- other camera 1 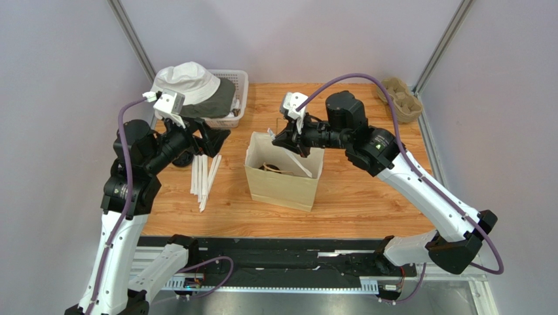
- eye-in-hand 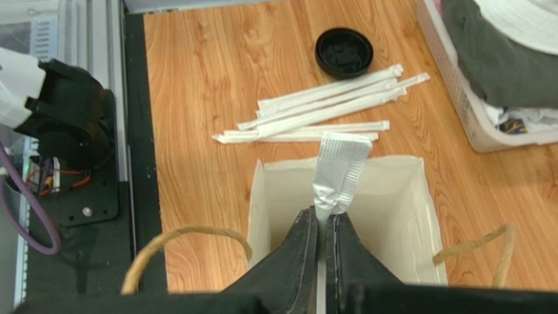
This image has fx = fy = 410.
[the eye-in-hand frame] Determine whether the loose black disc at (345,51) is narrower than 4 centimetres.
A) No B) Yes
A
